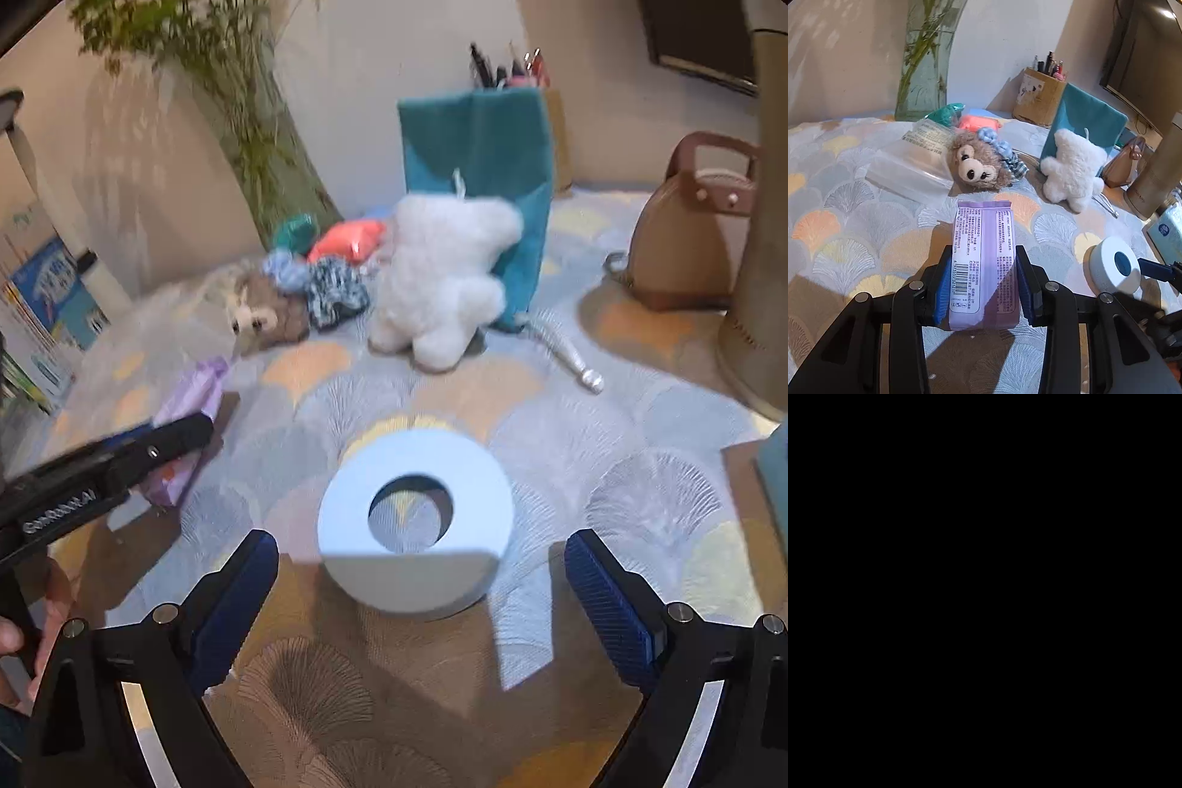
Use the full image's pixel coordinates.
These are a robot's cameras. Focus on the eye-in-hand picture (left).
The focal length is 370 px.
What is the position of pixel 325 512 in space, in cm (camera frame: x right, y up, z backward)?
(-2.5, -4.1, -12.7)

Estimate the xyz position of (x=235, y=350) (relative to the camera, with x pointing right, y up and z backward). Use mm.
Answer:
(-114, 33, -251)

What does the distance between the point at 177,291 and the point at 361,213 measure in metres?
0.257

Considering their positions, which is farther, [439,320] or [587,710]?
[439,320]

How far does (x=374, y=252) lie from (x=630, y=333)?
209 millimetres

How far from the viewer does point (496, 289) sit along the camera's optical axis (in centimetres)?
15.8

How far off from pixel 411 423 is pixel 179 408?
12.2cm

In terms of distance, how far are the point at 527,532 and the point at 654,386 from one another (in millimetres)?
90

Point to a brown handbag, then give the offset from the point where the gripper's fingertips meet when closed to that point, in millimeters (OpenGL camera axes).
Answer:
(694, 242), offset (142, 132, -10)

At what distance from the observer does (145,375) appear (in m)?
0.296

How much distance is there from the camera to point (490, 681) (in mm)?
87

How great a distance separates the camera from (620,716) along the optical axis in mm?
64

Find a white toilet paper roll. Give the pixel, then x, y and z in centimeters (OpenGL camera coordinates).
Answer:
(415, 521), at (0.8, -4.8, -13.4)

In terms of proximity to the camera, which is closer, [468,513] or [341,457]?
[468,513]

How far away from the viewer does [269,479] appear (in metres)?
0.169

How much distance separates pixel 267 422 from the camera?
196 mm

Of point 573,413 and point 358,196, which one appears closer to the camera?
point 573,413

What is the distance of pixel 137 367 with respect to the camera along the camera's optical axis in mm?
319

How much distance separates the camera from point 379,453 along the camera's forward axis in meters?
0.138
